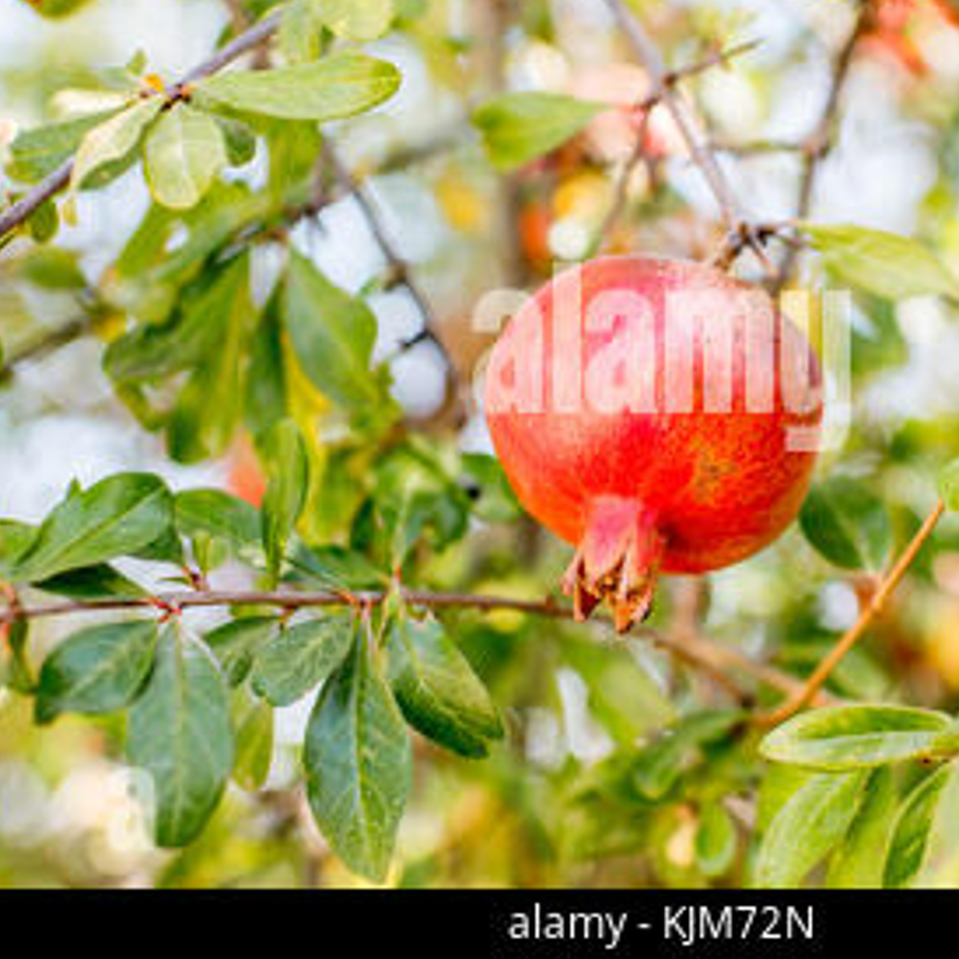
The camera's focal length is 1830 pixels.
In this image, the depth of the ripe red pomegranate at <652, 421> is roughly 0.429 m.
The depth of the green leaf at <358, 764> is 0.426 m.
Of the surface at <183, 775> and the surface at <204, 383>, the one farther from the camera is the surface at <204, 383>.
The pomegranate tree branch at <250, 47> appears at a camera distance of 0.464 m.
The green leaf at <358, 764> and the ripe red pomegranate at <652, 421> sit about 0.105 m from each other.
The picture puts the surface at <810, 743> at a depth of 0.391 m.
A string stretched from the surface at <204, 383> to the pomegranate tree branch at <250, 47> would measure 0.144 m.
